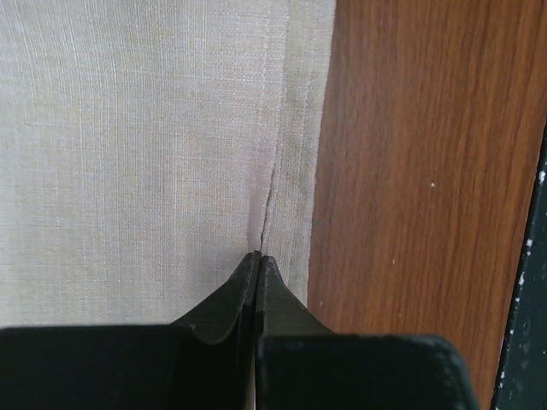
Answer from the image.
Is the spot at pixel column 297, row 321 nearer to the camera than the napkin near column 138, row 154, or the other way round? The spot at pixel column 297, row 321 is nearer.
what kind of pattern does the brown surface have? it has a wood grain pattern with darker streaks running along it.
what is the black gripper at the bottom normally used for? it's used for grasping and moving things.
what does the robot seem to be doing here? handling or folding a cloth
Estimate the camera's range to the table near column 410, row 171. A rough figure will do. That's 18 cm.
